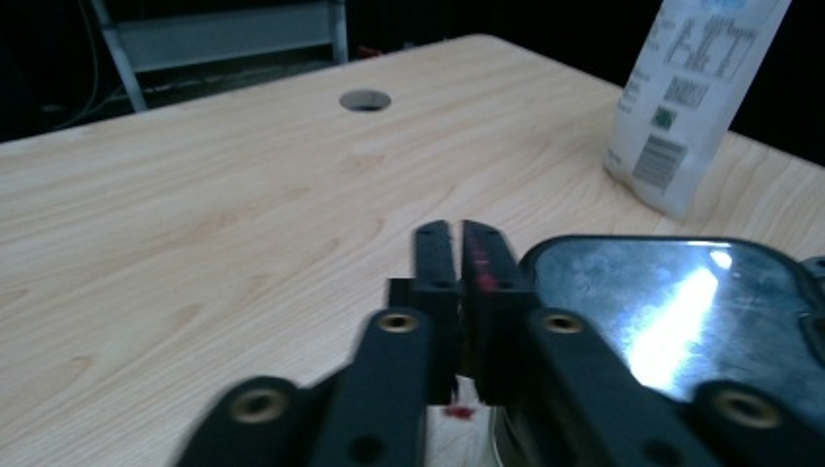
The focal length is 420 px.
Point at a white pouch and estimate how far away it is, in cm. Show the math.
Location: (711, 34)
Endpoints: (636, 62), (734, 110)
Apparent span = √((734 - 636)² + (110 - 62)²) = 109 px
Physical span ≈ 6.8 cm
Depth = focal length × physical span / apparent span = 420 × 6.8 / 109 = 26.2 cm
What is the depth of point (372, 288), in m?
0.233
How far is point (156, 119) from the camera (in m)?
0.355
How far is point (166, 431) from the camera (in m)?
0.173
